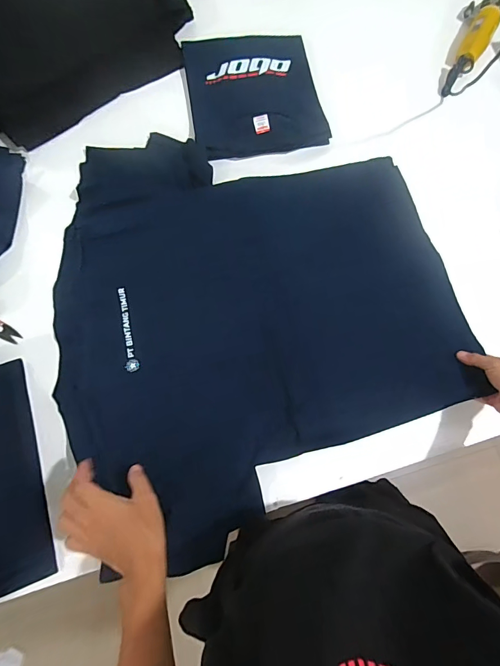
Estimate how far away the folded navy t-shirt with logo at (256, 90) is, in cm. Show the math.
Endpoints: (189, 99), (319, 100)
Real size ~ 29.1 cm
Size in the image = sqrt((319 - 189)**2 + (100 - 99)**2) = 130 px
Focal length ~ 360 px
Distance = focal length * real size / size in the image = 360 * 29.1 / 130 = 80.6 cm
